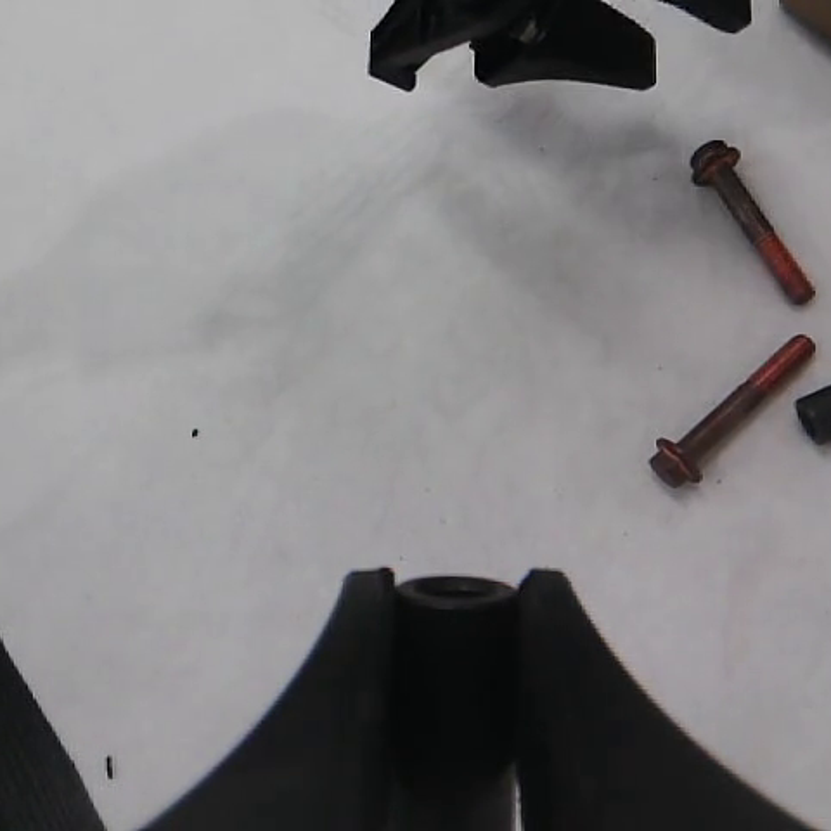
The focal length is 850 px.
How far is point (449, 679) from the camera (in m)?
0.100
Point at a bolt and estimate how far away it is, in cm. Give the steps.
Pixel: (677, 459)
Opposite edges: (662, 477), (804, 335)
Size in the image = √((804 − 662)² + (477 − 335)²) = 201 px
Physical size ≈ 7.3 cm
Depth = focal length × physical size / size in the image = 850 × 7.3 / 201 = 30.9 cm
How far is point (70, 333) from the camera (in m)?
0.418
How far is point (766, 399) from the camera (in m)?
0.315
